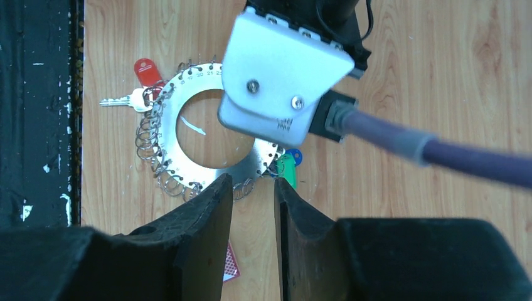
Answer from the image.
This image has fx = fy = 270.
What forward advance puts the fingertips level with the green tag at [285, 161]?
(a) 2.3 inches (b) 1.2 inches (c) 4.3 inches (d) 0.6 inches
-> (c)
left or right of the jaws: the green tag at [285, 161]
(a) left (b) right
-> (b)
